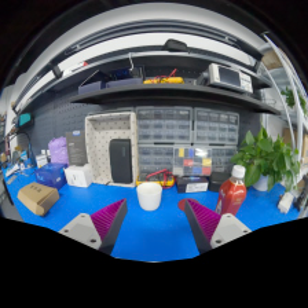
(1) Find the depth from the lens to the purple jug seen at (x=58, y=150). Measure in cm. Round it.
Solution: about 56 centimeters
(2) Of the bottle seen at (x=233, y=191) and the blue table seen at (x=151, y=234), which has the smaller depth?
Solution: the bottle
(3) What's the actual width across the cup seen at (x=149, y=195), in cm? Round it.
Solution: about 8 centimeters
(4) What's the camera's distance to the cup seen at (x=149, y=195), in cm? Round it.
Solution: about 36 centimeters
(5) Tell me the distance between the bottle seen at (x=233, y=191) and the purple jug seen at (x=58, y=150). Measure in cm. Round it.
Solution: about 84 centimeters
